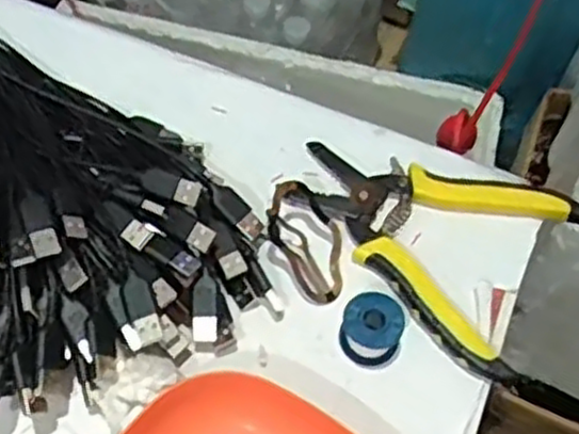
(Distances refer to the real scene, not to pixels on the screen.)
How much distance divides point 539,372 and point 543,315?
0.292 feet

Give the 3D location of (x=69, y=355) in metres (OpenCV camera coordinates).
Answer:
(-0.106, 0.067, 0.387)

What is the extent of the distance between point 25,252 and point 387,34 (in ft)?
2.995

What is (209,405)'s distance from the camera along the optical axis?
37.6cm

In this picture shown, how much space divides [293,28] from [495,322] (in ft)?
1.843

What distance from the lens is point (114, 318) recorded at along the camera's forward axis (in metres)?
0.385

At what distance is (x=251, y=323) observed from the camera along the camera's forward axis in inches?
16.59

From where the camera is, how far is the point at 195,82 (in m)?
0.506

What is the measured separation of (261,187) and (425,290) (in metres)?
0.115

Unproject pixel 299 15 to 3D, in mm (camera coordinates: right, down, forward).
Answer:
(11, -233, 937)

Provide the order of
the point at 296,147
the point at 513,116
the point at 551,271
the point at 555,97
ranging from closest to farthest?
the point at 296,147 → the point at 551,271 → the point at 555,97 → the point at 513,116

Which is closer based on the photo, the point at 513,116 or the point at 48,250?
the point at 48,250

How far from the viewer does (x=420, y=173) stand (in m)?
0.458

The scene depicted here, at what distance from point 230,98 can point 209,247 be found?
0.121 metres

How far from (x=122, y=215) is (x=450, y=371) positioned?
0.604 ft

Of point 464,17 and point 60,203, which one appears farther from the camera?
point 464,17

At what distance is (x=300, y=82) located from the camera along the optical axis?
0.897m

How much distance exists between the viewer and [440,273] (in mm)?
442

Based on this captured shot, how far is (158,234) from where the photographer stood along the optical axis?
1.343ft

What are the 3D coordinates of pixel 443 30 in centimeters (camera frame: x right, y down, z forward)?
(16.0, -19.5, 85.3)

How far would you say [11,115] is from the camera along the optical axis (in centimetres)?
44.1

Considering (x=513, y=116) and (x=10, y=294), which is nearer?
(x=10, y=294)

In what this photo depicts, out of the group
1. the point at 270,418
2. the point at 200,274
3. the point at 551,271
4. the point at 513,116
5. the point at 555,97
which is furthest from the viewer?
the point at 513,116
